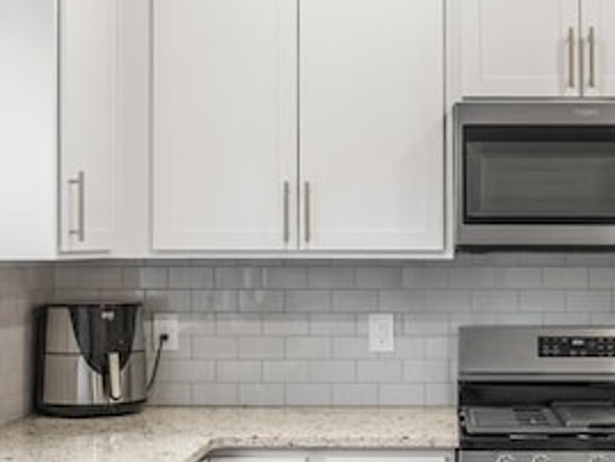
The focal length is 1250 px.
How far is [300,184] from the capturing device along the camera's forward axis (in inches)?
143

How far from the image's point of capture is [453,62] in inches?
144

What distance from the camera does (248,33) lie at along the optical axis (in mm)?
3663

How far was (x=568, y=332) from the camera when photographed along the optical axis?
385 centimetres

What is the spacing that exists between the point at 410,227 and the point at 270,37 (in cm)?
69

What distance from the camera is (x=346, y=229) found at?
3.65 m

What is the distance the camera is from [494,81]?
3.63m

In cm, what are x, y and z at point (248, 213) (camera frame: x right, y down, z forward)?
(-17, -5, 365)

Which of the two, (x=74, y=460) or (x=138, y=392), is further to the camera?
(x=138, y=392)

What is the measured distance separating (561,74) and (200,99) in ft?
3.41

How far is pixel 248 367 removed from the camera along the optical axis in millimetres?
3959

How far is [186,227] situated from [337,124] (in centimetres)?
53

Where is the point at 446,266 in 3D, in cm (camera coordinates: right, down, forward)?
(44, 11, 395)

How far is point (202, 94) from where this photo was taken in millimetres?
3657

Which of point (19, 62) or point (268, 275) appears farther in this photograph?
point (268, 275)

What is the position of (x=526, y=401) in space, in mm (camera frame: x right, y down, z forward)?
(670, 522, 3851)

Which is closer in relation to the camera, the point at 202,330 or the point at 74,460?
the point at 74,460

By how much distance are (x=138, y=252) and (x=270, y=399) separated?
675 mm

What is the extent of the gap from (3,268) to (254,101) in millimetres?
869

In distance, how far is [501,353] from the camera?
12.7 ft

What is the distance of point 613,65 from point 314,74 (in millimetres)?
856
